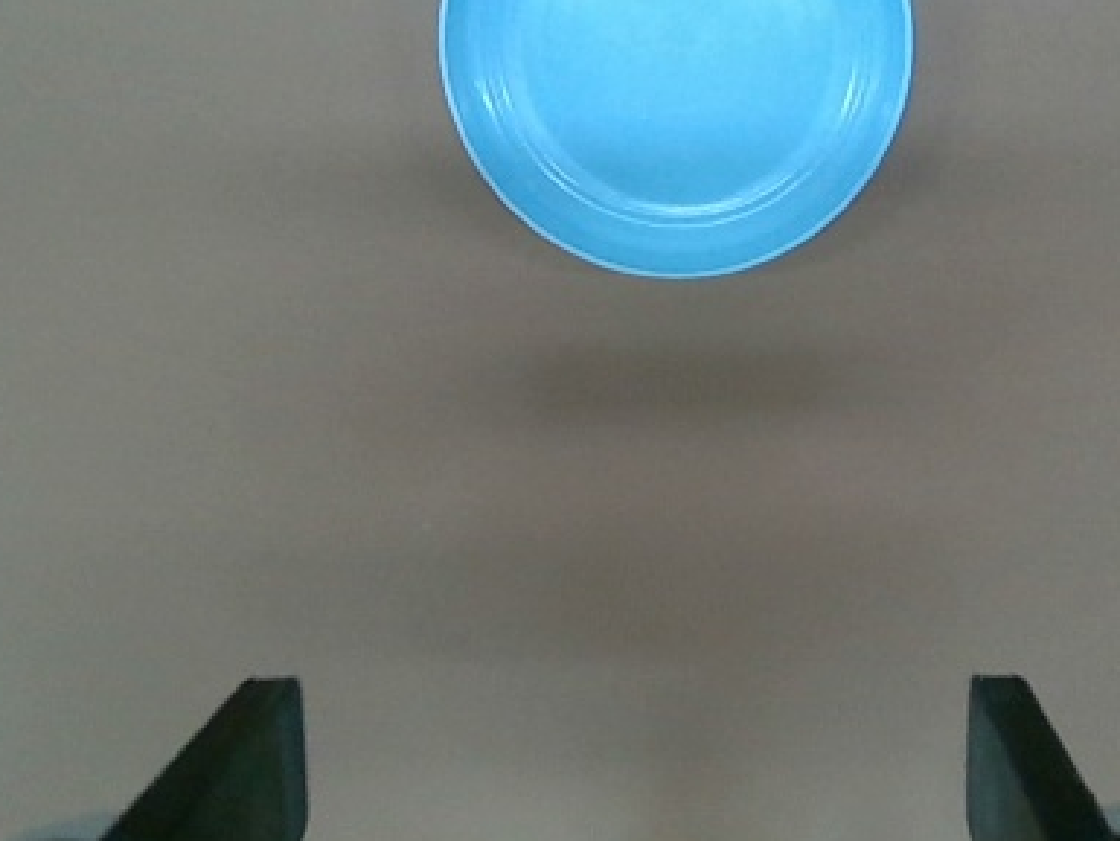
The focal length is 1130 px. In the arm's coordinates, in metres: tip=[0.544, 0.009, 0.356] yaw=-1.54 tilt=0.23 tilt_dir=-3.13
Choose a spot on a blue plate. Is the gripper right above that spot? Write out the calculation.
Blue plate: pixel (679, 21)
Where the gripper would land: (689, 162)
Offset right in the picture ≈ -0.003 m
Offset up in the picture ≈ 0.061 m
Picture right, in the arm's axes = (cos(yaw), sin(yaw)) = (cos(-1.54), sin(-1.54)) = (0.031, -1.000)
Picture up, in the arm's axes = (-sin(yaw), cos(yaw)) = (1.000, 0.031)
Move = offset right · picture right + offset up · picture up = -0.003 · (0.031, -1.000) + 0.061 · (1.000, 0.031) = (0.061, 0.005) m
Target = tip + move = (0.544, 0.009) + (0.061, 0.005) = (0.605, 0.014) m
Distance to move = √(0.061² + 0.005²) = 0.061 m
Lined up (within 0.02 m)? 0.061 ≥ 0.02, so no
